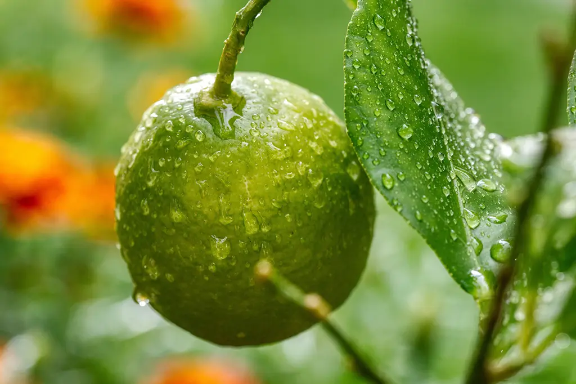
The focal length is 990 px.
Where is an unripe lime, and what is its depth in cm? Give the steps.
Position in the image: (241, 207)
Edge pixels: (226, 343), (255, 73)
Span in pixels = √((255 − 226)² + (343 − 73)²) = 272 px
Physical span ≈ 4.4 cm
Distance from the camera = focal length × physical span / span in pixels = 990 × 4.4 / 272 = 16.0 cm
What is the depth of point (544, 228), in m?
0.14
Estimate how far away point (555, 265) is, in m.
0.15
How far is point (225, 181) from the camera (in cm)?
15.7
